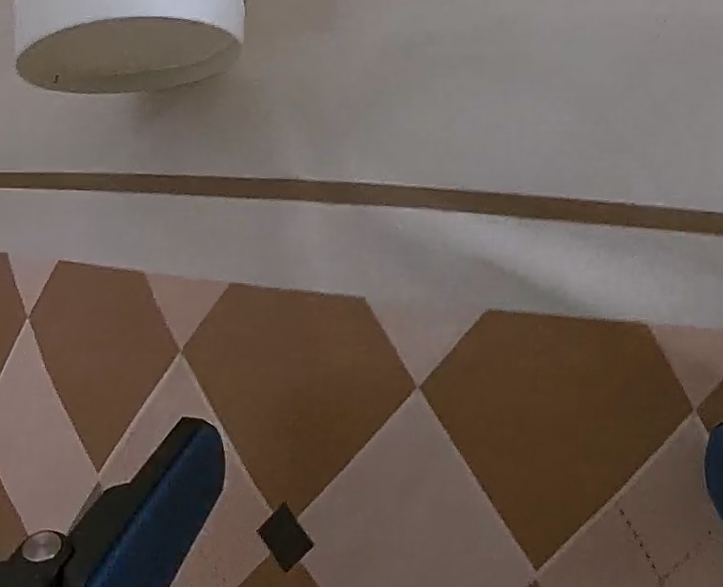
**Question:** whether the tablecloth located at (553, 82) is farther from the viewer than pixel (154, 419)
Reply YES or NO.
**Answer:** NO.

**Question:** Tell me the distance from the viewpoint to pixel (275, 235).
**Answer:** The depth is 13.4 cm.

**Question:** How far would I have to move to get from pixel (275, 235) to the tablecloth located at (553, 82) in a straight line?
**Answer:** About 7.1 cm.

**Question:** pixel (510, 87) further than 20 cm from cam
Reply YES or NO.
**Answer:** NO.

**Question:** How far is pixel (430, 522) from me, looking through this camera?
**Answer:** Pixel (430, 522) sits about 12.5 cm away.

